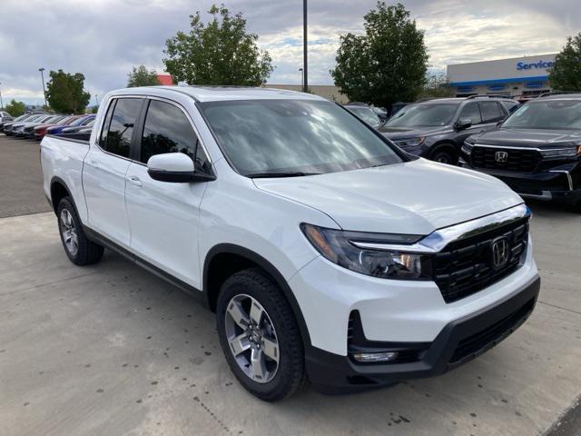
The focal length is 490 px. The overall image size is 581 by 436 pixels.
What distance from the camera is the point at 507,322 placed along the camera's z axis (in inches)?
107

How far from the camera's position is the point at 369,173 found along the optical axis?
3.12 m

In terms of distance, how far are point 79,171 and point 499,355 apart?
394 cm

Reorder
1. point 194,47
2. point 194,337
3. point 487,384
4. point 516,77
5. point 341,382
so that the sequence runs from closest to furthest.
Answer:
point 341,382
point 487,384
point 194,337
point 194,47
point 516,77

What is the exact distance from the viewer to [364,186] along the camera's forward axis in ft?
9.12

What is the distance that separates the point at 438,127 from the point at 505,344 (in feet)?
22.0

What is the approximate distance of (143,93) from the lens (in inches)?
157

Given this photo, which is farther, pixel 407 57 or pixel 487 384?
pixel 407 57

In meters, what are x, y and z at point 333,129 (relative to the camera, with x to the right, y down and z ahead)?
(0.33, -0.68, 3.71)

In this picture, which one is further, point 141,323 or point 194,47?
point 194,47

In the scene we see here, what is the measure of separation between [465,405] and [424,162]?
1.76 metres

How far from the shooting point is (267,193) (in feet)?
8.70

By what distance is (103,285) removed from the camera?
4688 millimetres

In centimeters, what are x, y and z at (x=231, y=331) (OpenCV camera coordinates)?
(-36, 69, 298)

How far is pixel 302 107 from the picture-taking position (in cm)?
380

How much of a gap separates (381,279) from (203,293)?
52.7 inches

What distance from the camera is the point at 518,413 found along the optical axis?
2.72 m

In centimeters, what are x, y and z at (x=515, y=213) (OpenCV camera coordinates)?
(130, -3, 280)

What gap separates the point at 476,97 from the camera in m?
10.6

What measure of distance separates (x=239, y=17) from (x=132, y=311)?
2223cm

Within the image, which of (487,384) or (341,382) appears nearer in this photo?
(341,382)

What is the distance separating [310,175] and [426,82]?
79.9 ft

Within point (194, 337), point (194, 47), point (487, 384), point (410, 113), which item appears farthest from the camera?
point (194, 47)
